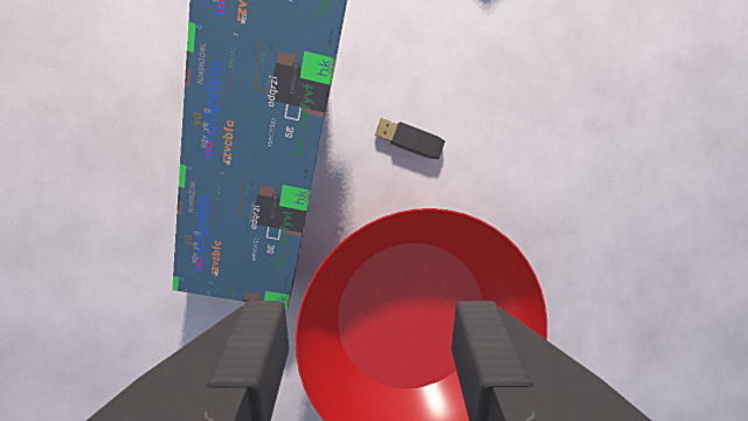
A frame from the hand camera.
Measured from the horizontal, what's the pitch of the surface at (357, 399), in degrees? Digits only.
51
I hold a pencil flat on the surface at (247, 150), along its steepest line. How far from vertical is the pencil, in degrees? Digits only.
71
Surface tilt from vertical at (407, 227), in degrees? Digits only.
38
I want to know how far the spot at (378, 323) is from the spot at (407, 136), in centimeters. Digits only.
12.8
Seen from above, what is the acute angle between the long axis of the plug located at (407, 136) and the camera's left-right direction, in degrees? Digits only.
19
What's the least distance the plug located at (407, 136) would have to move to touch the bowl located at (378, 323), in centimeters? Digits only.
4.4
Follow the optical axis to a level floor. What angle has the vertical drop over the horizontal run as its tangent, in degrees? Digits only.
81
